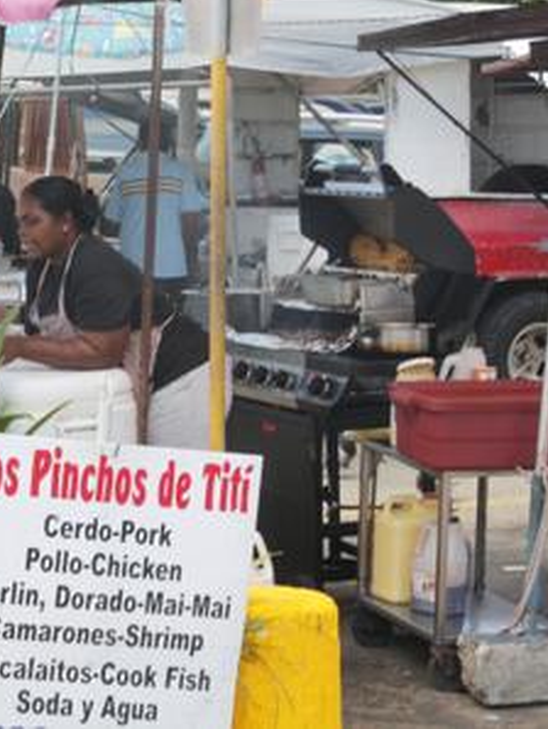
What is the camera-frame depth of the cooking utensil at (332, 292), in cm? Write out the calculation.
Opposite edges: (300, 286), (358, 289)
Physical size across the view: about 23.7 cm
Size in the image = sqrt((358 - 300)^2 + (289 - 286)^2) = 58 px
Focal length: about 1750 px
Distance = focal length * physical size / size in the image = 1750 * 23.7 / 58 = 715.1 cm
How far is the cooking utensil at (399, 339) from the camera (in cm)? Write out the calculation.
Opposite edges: (357, 338), (431, 339)
Physical size across the view: about 28.5 cm
Size in the image = sqrt((431 - 357)^2 + (339 - 338)^2) = 74 px
Distance = focal length * physical size / size in the image = 1750 * 28.5 / 74 = 674.0 cm
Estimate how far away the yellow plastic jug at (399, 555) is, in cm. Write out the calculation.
Opposite edges: (412, 495), (379, 599)
Physical size across the view: about 39.2 cm
Size in the image = sqrt((412 - 379)^2 + (599 - 495)^2) = 109 px
Distance = focal length * physical size / size in the image = 1750 * 39.2 / 109 = 629.4 cm
